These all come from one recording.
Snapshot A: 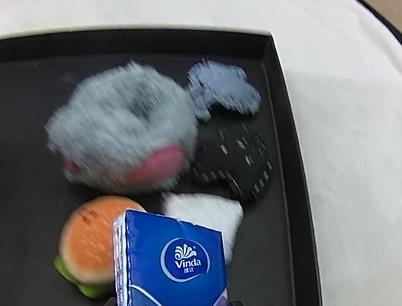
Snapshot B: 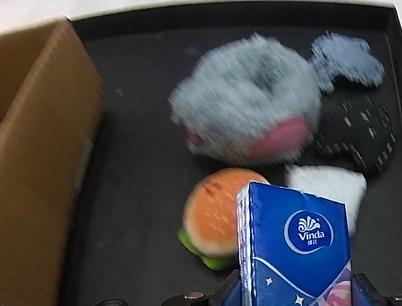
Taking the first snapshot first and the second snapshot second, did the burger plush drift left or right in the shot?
right
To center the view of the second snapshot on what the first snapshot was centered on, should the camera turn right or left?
right
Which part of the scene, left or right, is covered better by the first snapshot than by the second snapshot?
right
